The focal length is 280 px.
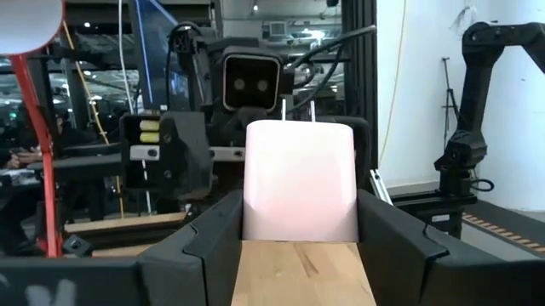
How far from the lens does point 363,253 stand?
0.10 metres

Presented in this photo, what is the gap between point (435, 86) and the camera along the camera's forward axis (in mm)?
2615

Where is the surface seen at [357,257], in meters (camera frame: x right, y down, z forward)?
(0.143, 0.176, 0.476)

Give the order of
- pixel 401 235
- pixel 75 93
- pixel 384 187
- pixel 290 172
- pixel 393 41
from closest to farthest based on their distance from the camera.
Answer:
pixel 401 235
pixel 290 172
pixel 384 187
pixel 75 93
pixel 393 41

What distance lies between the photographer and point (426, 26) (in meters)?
2.50

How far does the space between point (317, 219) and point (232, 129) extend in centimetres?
13.9

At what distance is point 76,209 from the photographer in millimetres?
2105

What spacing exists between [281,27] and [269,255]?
3.58 meters

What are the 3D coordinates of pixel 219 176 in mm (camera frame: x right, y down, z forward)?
(-41, 15, 205)

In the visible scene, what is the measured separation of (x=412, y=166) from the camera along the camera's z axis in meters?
2.75

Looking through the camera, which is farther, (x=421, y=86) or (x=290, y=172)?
(x=421, y=86)

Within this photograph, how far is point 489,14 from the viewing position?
7.450 ft

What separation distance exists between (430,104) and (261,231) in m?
3.02

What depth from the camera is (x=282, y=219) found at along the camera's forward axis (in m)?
0.09

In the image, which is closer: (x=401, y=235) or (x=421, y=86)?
(x=401, y=235)

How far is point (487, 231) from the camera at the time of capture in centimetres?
212.9

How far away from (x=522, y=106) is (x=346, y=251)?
8.648ft

